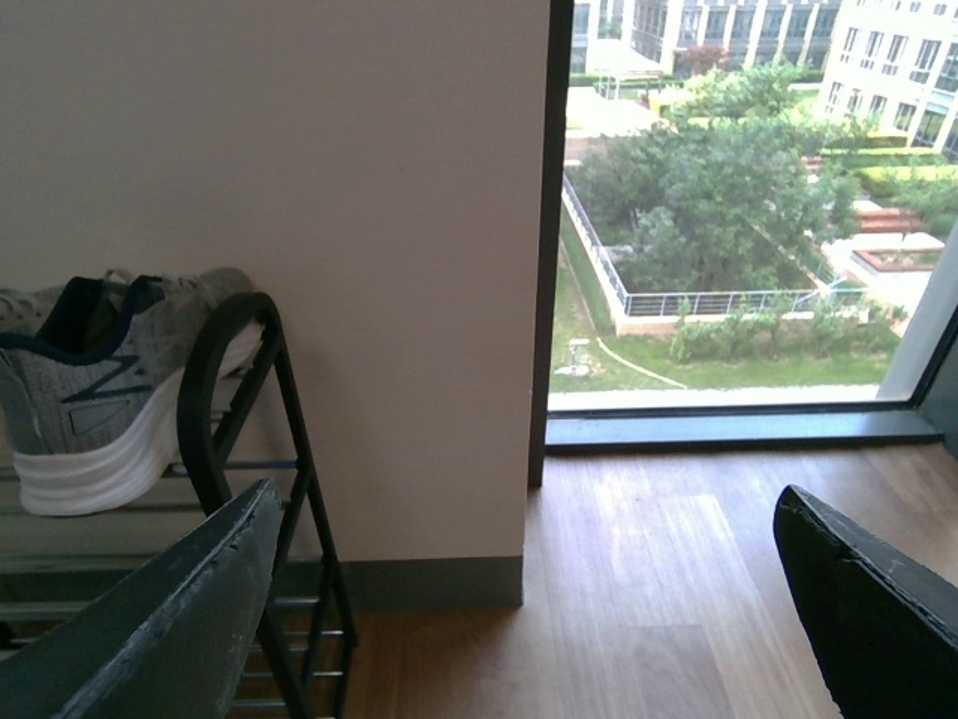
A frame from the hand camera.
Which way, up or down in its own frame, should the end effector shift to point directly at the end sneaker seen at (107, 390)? It's down in the gripper's frame.
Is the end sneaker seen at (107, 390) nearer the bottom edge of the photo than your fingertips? No.
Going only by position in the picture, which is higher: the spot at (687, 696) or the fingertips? The fingertips are higher in the picture.
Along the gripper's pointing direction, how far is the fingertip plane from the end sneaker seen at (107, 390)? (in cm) 21.8 centimetres forward.
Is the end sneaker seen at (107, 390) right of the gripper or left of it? I'd say left.
